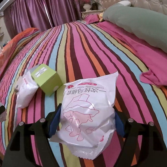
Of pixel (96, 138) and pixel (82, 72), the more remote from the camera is pixel (82, 72).
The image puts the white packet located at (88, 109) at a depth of 8.5cm.
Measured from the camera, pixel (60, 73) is 24.9cm away.
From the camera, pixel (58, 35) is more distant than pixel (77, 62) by 27.5cm.
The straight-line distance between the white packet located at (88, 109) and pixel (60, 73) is 19.3cm.
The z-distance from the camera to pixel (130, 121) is 6.6cm.
